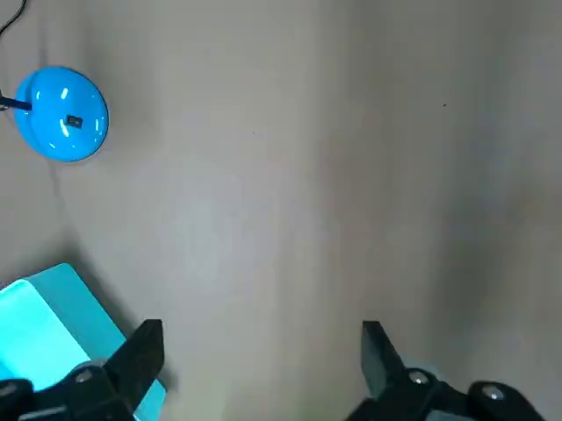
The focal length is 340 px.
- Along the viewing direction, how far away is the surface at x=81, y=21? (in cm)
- 50.5 cm
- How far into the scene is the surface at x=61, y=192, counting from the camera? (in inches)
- 22.0 in
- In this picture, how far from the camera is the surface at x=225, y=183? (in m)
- 0.553 m
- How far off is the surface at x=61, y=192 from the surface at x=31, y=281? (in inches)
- 5.9 in
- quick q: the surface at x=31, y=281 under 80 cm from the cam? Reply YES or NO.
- YES
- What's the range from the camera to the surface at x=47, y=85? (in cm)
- 50.5 cm
